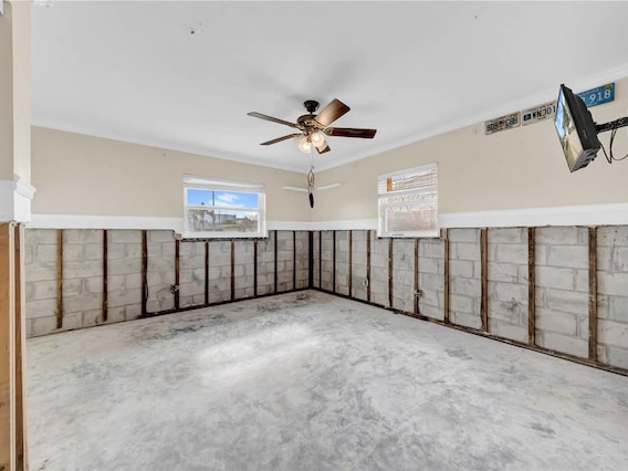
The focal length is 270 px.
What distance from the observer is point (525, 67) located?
8.20ft

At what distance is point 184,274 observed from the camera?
4.61 metres

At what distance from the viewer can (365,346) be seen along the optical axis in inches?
125

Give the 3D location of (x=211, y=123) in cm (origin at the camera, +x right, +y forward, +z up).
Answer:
(-138, 367, 151)

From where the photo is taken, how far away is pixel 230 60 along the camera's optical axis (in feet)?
7.74

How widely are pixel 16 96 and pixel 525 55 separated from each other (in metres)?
3.43

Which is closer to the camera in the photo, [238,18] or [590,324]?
[238,18]

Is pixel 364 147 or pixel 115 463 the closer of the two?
pixel 115 463

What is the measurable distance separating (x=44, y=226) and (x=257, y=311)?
3104 mm

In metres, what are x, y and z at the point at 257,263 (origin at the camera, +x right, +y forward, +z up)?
(-1.14, 5.44, -0.56)

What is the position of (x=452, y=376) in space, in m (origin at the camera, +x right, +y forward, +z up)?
(1.27, 2.52, -1.29)

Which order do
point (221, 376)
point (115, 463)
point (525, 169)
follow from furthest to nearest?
point (525, 169)
point (221, 376)
point (115, 463)

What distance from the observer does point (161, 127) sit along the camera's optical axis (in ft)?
12.5

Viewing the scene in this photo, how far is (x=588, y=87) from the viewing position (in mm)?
2683

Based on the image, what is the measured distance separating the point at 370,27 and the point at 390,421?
9.24ft

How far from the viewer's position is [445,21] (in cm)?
194

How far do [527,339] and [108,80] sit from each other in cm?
519

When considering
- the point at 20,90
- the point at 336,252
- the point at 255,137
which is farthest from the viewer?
the point at 336,252

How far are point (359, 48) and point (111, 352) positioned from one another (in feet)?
12.9

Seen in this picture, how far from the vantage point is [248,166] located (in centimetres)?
537

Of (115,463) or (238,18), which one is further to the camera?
(238,18)

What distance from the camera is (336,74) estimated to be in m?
2.55

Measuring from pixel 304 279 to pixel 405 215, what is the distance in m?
2.76
